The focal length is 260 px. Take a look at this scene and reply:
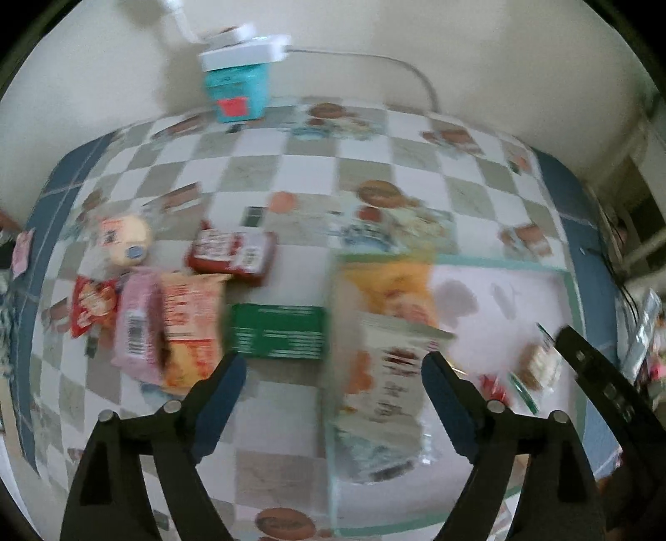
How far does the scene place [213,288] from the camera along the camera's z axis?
0.19 metres

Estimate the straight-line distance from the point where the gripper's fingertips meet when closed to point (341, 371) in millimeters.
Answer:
45

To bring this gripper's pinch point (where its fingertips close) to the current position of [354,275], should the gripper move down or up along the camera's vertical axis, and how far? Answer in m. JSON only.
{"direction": "up", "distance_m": 0.043}

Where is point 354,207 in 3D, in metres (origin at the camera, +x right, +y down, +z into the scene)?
(0.023, -0.081, 0.253)

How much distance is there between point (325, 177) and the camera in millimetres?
265

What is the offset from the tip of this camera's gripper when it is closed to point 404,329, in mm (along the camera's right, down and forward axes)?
(46, -7, 26)

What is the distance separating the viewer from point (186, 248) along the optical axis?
230mm

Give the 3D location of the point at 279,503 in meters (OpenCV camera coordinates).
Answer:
(-0.044, 0.185, 0.156)

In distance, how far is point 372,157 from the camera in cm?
28.1

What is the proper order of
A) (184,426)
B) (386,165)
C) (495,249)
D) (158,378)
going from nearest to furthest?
(184,426) → (158,378) → (495,249) → (386,165)

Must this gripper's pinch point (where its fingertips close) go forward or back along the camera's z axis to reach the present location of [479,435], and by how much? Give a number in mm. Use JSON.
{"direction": "back", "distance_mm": 71}

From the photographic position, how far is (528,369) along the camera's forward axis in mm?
183

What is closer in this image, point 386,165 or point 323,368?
point 323,368

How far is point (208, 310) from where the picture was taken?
17.9 centimetres

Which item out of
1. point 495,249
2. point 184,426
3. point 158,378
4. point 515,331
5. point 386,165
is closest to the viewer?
point 184,426

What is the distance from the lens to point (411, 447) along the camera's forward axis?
0.495 ft

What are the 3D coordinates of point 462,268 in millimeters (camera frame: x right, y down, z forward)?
(126, -17, 224)

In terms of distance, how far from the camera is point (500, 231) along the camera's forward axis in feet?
0.84

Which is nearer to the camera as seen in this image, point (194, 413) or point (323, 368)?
point (194, 413)

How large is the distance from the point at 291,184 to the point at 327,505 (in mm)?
316

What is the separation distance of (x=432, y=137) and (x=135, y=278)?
1.319 feet

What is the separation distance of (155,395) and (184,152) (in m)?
0.31

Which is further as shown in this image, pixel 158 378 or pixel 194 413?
pixel 158 378

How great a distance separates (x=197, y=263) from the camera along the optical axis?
200 mm

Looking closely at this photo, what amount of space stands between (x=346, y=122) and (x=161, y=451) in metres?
0.38

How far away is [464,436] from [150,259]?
29.8cm

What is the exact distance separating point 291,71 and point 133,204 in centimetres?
29.9
